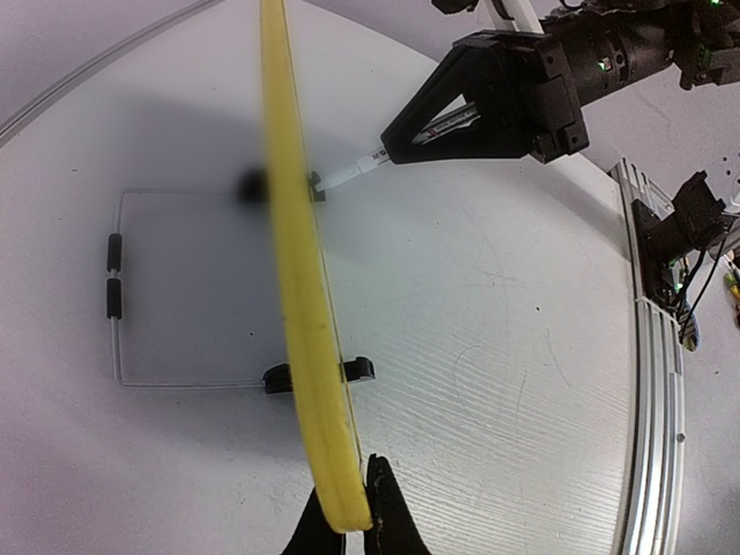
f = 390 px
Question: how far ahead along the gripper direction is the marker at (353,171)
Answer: Around 16.9 centimetres

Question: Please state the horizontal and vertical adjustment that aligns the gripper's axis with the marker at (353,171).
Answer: Left 0.5 centimetres and up 4.2 centimetres

